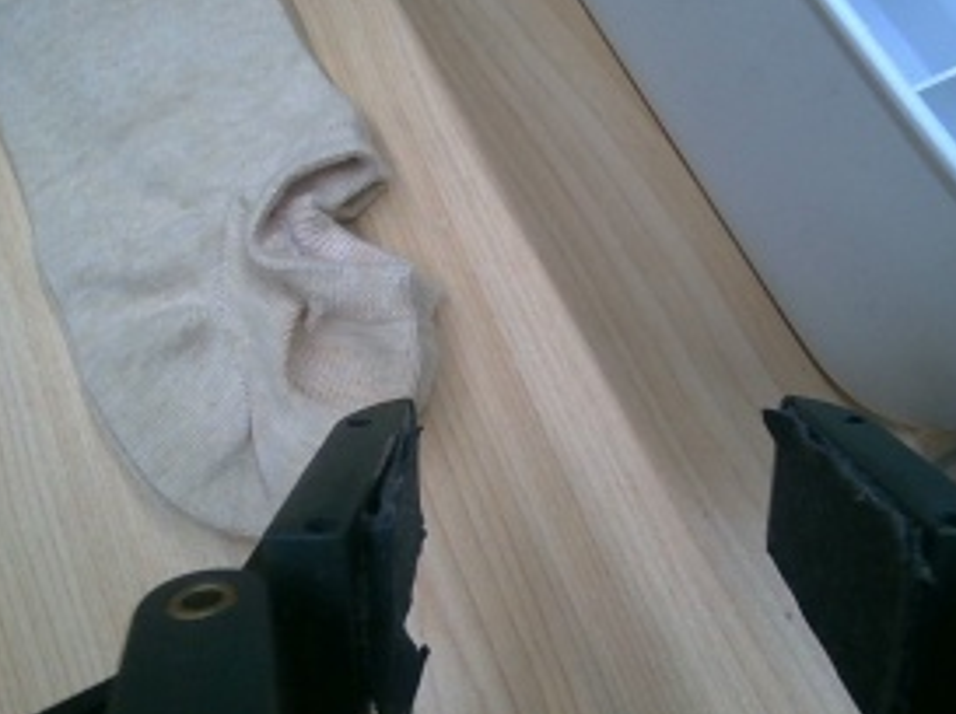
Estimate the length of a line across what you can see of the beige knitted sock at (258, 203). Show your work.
Actual span ≈ 8.5 cm
Edges: (49, 287), (371, 158)
Apparent span = √((371 − 49)² + (287 − 158)²) = 347 px
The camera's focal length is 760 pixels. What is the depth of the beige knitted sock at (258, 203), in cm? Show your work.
Depth = focal length × actual span ÷ apparent span = 760 × 8.5 ÷ 347 = 18.6 cm
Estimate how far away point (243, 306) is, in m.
0.184
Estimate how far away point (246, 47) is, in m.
0.206
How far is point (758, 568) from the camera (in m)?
0.166
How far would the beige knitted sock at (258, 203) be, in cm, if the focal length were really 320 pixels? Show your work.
Depth = focal length × actual span ÷ apparent span = 320 × 8.5 ÷ 347 = 7.8 cm
